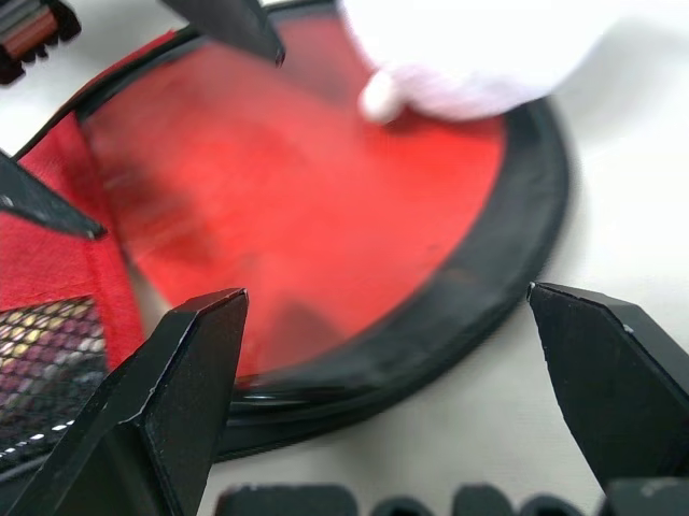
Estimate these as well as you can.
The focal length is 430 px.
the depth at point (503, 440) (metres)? 0.107 metres
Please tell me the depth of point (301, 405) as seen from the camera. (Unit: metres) 0.108 metres
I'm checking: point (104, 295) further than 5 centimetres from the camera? yep
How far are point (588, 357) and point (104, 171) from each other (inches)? 6.5 inches
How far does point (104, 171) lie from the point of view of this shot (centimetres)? 15.9 centimetres
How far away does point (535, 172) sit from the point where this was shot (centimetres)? 13.5 centimetres
